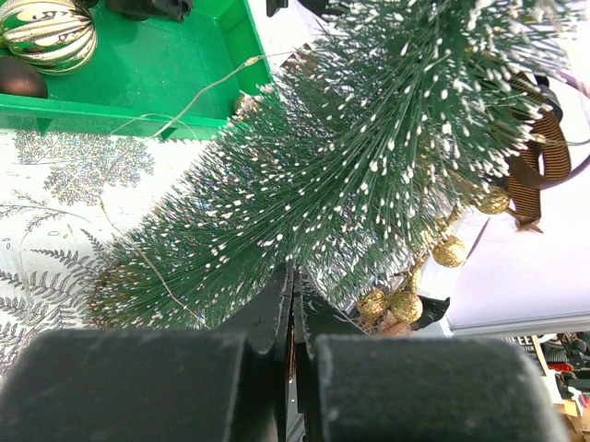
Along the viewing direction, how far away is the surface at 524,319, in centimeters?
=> About 85.0 cm.
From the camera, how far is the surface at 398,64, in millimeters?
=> The camera is 140 mm from the surface at 398,64.
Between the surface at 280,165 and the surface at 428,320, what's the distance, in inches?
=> Looks like 18.8 in.
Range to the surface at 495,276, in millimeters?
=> The surface at 495,276 sits about 834 mm away.
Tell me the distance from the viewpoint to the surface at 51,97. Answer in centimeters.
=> Its depth is about 34.3 cm.
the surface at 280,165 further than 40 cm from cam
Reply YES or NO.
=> NO.
